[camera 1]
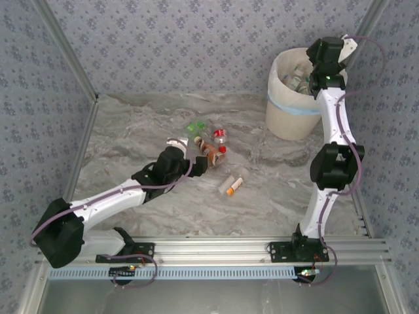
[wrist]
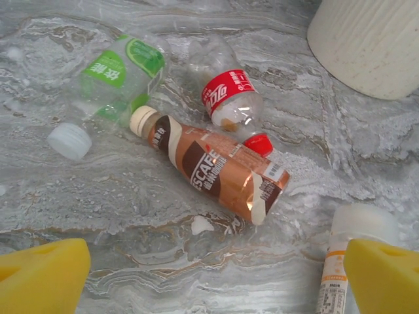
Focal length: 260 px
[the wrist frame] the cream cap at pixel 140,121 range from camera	0.256 m.
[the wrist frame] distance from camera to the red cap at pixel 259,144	0.260 m.
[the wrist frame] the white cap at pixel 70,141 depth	0.213 m.
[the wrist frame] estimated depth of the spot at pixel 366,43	0.362 m.
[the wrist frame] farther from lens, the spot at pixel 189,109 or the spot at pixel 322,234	The spot at pixel 189,109.
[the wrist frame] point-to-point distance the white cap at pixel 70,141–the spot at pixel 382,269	0.223 m.
